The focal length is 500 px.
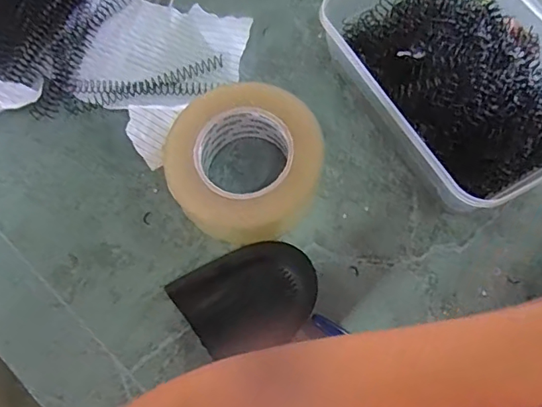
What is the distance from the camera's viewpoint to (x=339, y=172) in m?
0.46

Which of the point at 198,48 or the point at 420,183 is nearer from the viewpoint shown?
the point at 420,183

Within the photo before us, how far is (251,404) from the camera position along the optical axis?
230 mm

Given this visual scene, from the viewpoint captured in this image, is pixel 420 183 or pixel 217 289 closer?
pixel 217 289

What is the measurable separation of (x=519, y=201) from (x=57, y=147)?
1.404 feet

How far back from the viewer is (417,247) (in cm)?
42.7

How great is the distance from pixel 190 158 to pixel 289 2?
0.751 ft

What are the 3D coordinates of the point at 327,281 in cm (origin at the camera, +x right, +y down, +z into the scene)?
(4.8, 6.6, 42.1)

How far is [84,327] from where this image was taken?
42.1cm

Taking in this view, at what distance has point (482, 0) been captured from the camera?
1.485 ft

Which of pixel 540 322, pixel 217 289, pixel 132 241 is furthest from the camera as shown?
pixel 132 241

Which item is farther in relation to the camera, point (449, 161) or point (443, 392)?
point (449, 161)

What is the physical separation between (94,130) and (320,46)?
0.786ft

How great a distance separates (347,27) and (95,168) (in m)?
0.27

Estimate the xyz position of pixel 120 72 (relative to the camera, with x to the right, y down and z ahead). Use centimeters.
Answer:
(-15.3, -13.3, 50.7)

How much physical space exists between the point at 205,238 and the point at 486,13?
0.32 meters

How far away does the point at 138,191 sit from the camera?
456 millimetres

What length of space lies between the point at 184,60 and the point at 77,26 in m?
0.13

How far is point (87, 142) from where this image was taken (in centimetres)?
47.5

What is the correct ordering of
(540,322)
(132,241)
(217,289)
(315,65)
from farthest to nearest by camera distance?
1. (315,65)
2. (132,241)
3. (217,289)
4. (540,322)

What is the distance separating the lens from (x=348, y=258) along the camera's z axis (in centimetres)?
42.9

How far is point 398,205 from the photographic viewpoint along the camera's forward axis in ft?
1.45

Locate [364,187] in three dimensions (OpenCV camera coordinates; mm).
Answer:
(84, -14, 452)
